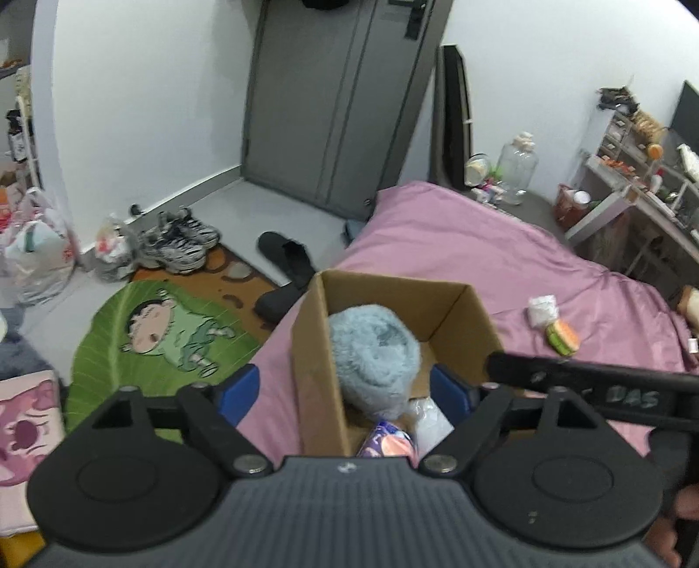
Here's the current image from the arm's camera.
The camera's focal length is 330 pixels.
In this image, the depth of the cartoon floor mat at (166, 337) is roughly 0.81 metres.
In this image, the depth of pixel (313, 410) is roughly 0.23 metres.
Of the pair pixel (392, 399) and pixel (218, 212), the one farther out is pixel (218, 212).
